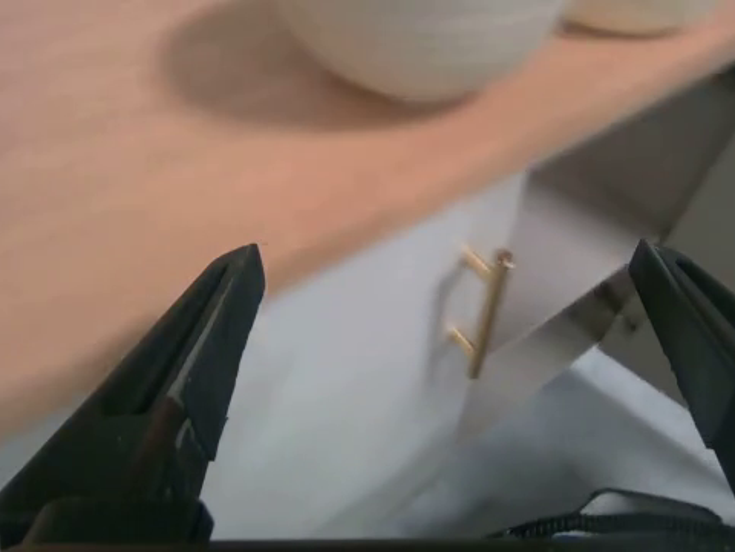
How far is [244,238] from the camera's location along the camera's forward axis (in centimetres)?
20.4

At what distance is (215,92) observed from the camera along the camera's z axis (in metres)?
0.25

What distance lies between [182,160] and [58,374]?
3.96 inches

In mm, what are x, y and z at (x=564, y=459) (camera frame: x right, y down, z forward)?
(366, 340, 889)

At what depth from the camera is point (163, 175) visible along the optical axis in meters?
0.22

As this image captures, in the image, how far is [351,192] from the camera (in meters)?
0.22

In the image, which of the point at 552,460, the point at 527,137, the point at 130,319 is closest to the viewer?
the point at 130,319

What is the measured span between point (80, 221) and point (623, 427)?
1.00 m

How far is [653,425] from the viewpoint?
0.93 metres

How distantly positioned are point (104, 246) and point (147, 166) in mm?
43

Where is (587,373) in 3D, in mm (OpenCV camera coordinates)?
(452, 200, 983)

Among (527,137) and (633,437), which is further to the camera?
(633,437)

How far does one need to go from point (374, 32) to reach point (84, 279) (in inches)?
5.63

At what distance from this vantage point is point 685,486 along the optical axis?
2.843ft

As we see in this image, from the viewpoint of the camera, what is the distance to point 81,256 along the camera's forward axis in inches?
7.74

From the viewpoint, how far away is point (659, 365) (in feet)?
2.78

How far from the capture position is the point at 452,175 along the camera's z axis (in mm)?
234

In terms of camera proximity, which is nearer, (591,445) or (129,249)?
(129,249)

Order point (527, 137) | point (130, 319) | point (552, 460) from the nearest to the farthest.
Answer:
point (130, 319), point (527, 137), point (552, 460)

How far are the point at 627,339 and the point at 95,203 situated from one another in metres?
0.89

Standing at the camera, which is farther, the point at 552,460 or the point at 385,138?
the point at 552,460

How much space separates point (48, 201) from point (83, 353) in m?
0.07

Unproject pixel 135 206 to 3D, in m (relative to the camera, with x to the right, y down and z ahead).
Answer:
(-0.093, -0.028, 0.211)
